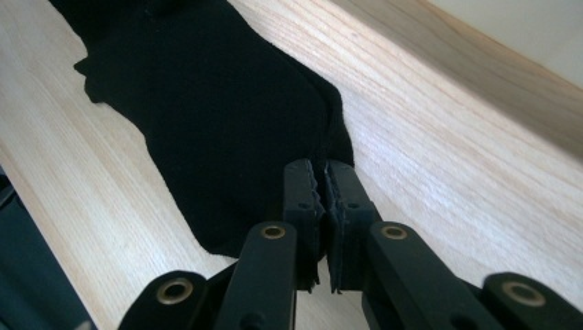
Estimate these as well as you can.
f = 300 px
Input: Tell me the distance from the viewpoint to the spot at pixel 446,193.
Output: The spot at pixel 446,193 sits about 12.0 centimeters away.
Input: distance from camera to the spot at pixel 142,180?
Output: Somewhere near 15.6 centimeters.
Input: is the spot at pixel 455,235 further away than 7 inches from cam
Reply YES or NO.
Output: NO
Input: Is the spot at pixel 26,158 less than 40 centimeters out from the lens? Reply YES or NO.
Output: YES
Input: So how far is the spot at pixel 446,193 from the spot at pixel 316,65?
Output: Looks like 8.2 centimeters.
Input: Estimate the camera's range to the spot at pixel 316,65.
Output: Depth: 14.6 centimeters.
